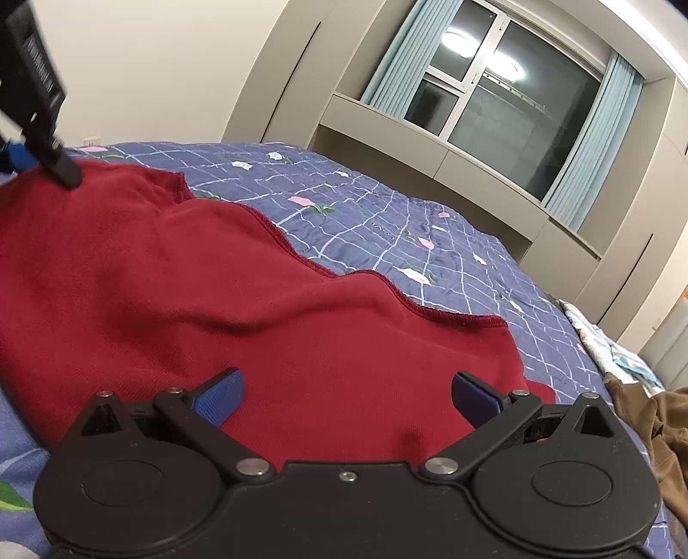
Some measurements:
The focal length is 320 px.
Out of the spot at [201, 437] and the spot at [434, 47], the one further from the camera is the spot at [434, 47].
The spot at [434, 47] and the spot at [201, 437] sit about 236 cm from each other.
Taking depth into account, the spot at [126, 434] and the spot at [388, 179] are 183 cm apart.
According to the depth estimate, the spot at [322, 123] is 157 cm from the camera.
